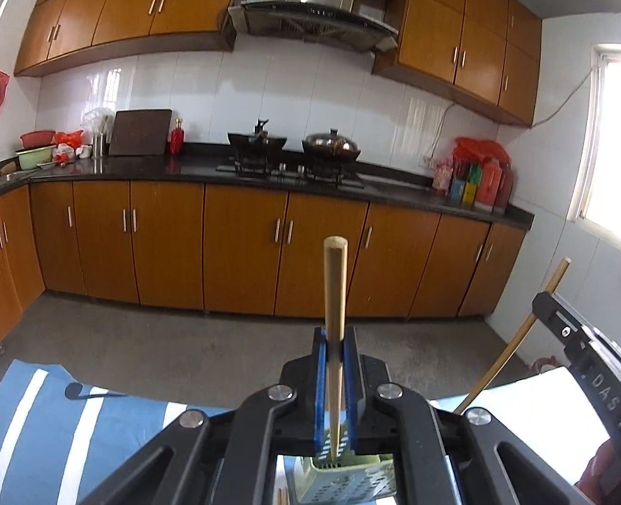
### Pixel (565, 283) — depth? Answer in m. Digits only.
1.181

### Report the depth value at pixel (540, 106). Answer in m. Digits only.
1.328

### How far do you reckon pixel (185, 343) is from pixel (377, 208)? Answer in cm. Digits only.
114.8

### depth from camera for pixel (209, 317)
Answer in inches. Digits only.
59.1

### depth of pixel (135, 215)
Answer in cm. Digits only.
118.1

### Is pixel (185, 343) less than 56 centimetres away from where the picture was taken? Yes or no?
no

